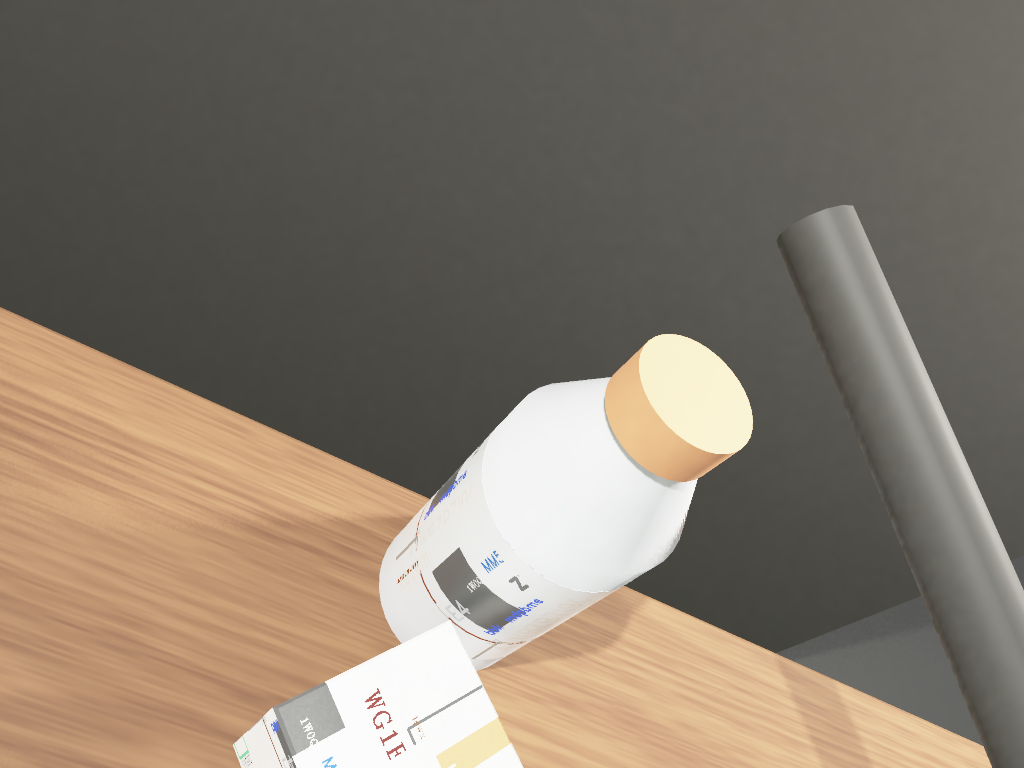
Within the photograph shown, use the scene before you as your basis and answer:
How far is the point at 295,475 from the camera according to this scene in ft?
0.824

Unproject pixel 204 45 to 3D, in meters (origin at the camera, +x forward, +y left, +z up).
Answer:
(0.504, 0.200, 0.220)

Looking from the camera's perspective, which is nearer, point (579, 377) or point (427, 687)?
point (427, 687)

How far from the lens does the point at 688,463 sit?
16.1cm

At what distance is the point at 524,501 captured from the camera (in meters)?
0.176

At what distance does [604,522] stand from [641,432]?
2.4 cm

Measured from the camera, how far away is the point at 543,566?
18.2 cm

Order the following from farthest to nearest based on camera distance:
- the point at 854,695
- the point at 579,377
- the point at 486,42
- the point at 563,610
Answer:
the point at 579,377 > the point at 486,42 > the point at 854,695 > the point at 563,610

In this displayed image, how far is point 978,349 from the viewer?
56.9 cm

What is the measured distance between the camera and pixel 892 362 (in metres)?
0.195

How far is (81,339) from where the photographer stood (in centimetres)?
76.2

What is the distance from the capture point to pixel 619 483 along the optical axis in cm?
16.9

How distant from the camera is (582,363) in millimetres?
657

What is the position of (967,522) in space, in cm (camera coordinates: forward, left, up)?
(18.5, -10.9, -3.3)

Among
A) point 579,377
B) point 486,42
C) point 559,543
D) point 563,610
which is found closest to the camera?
point 559,543

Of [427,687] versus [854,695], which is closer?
[427,687]

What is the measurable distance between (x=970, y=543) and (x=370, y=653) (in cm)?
16.4

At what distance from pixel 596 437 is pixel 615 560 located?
3.0cm

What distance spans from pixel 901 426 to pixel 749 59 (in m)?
0.325

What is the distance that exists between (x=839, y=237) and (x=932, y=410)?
50 millimetres

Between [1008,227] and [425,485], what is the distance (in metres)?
0.577

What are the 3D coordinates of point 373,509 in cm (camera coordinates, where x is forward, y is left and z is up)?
(25.8, 4.6, -4.2)

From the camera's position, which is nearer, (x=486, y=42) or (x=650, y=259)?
(x=486, y=42)
